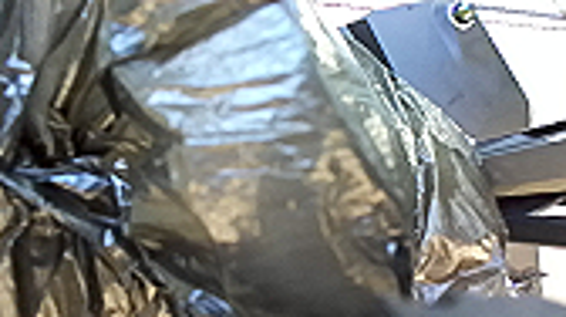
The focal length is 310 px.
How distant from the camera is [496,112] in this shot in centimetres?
54.4

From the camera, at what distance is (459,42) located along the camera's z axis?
1.796 feet

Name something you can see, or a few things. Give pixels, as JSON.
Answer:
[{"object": "trash bag", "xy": [254, 126]}]

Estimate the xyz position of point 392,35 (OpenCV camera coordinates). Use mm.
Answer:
(189, -213, 527)

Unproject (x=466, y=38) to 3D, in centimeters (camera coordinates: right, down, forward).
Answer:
(33.1, -21.6, 54.9)

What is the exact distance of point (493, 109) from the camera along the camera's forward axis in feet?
1.78

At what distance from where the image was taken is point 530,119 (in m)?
0.56

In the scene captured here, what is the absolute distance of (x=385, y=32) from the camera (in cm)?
52.7

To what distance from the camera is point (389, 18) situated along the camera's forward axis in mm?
535

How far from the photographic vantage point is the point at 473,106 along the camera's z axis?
537mm

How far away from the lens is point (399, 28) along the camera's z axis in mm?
532
